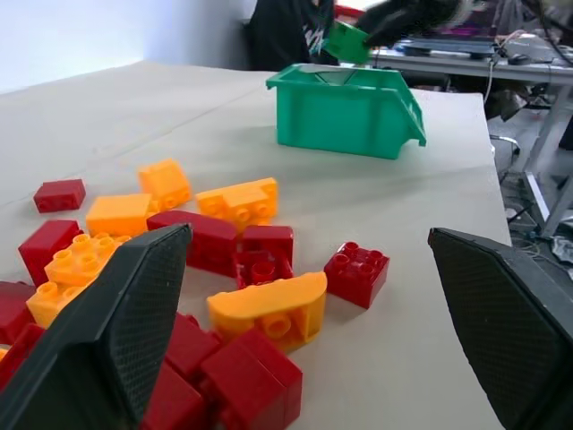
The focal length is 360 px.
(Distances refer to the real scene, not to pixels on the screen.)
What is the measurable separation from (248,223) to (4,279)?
0.165 m

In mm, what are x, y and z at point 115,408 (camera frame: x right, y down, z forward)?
(-31, 35, 64)

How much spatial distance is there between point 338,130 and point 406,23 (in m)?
0.122

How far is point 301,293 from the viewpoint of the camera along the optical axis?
17.2 cm

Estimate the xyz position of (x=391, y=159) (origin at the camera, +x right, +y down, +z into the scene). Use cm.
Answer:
(11.9, -6.4, 39.8)

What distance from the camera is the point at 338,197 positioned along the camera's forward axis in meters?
0.321

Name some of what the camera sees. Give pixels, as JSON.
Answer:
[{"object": "bin", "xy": [345, 112]}]

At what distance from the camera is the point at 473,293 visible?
80 mm

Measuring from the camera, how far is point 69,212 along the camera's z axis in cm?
28.9

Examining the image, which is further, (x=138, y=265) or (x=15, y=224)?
(x=15, y=224)

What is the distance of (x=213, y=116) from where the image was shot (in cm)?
52.9

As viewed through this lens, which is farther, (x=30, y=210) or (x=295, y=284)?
(x=30, y=210)

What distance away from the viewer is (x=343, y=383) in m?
0.167

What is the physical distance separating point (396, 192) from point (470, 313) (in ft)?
0.870

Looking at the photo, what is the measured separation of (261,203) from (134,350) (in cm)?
19.7

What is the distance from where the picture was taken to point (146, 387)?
2.74 inches

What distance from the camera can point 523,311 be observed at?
6.4 centimetres

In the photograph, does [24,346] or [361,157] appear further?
[361,157]
